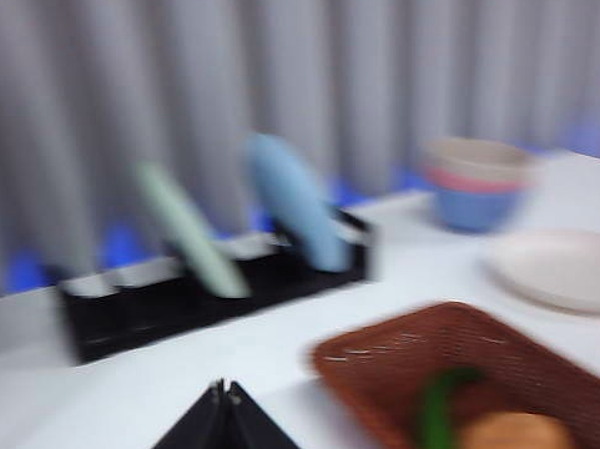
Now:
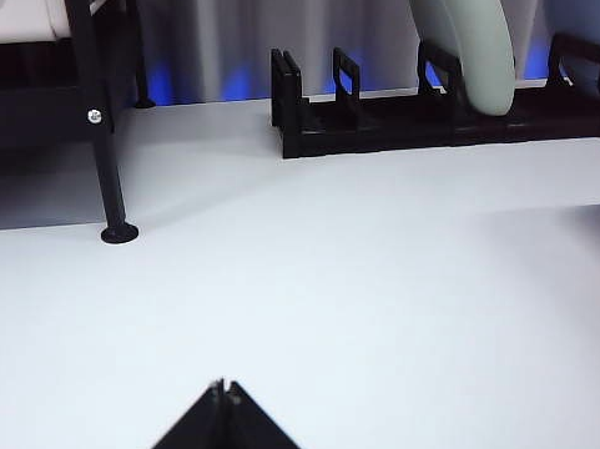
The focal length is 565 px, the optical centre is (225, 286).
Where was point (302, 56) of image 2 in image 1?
[78, 244]
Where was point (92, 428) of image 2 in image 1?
out of view
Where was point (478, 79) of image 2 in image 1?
[217, 279]
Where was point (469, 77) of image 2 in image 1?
[211, 278]
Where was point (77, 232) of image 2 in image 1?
out of view
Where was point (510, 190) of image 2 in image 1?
[257, 368]
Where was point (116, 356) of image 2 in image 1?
out of view
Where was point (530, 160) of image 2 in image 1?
[269, 330]
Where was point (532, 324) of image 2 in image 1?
out of view
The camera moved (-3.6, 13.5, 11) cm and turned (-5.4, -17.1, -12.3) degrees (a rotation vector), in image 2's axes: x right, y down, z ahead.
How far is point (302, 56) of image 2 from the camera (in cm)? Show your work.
Match in image 1: (78, 244)
Lens distortion: small
With the camera's turn undone = (78, 244) rotated by (5.4, 17.1, 12.3) degrees = (266, 180)
Disparity in y = 180 - 56 = 124 px
Pixels from centre = 180 - 286 = -106 px
Depth = (focal length * move down - pixels from centre * move ahead) / disparity = (565 * 13.5 - (-106) * 11) / 124 = (7627.5 - (-1166)) / 124 = 8793.5 / 124 = 70.9 cm
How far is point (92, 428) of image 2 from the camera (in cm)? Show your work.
Match in image 1: out of view, so can't triangulate
Depth ~ 27.4 cm
